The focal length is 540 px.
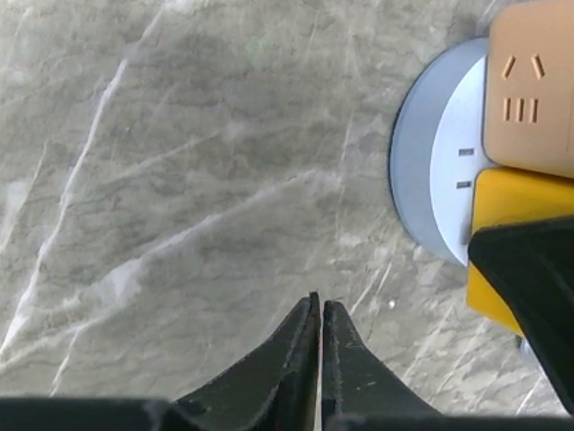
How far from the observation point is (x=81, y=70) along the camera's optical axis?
0.568ft

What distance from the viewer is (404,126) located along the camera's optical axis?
0.691 feet

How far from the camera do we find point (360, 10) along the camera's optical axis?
20.2 centimetres

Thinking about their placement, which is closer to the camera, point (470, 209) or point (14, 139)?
point (14, 139)

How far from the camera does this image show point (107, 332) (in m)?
0.200

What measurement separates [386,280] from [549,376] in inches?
3.79

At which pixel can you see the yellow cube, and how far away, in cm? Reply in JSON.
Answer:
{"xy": [544, 203], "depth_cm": 17.2}

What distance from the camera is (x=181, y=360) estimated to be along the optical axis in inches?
8.46

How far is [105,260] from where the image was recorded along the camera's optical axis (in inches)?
7.57

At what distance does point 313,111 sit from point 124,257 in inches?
3.42

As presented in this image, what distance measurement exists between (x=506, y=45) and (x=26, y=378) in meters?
0.201

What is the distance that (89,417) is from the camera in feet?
0.113

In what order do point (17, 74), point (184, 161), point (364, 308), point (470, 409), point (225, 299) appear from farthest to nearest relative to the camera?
point (470, 409) > point (364, 308) > point (225, 299) > point (184, 161) > point (17, 74)

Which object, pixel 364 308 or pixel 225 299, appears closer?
pixel 225 299

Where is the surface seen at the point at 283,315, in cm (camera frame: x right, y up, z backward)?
(-0.1, -4.2, -22.8)

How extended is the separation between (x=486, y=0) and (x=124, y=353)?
0.666 ft

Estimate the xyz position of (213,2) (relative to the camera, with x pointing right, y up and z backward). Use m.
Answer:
(-0.023, 0.069, -0.182)

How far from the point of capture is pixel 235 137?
19.8 cm
